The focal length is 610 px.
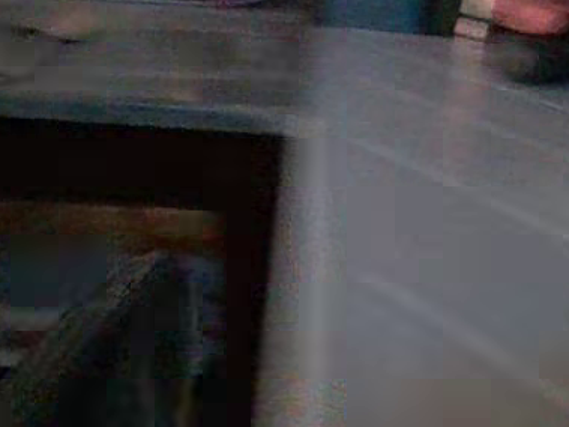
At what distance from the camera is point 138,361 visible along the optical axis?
0.080m

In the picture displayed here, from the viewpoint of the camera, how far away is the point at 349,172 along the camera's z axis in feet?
1.021

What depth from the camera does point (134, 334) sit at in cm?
8.0

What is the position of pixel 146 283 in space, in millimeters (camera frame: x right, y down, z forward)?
(-19, 10, 88)

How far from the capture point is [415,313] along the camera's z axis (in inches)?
7.95

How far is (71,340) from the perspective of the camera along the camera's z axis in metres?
0.074

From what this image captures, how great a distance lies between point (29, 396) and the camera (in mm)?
66

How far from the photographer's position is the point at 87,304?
0.273ft

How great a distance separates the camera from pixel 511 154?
0.365 metres

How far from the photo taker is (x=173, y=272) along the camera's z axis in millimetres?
98
